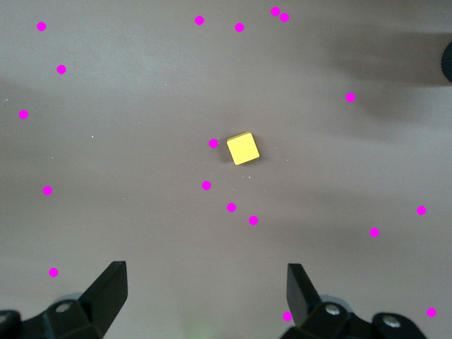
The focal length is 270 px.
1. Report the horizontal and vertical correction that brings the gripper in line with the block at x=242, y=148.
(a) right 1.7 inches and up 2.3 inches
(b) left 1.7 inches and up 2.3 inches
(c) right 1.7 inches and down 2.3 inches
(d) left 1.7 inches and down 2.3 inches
a
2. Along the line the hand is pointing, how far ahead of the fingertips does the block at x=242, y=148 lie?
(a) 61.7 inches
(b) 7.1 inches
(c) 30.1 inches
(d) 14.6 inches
d
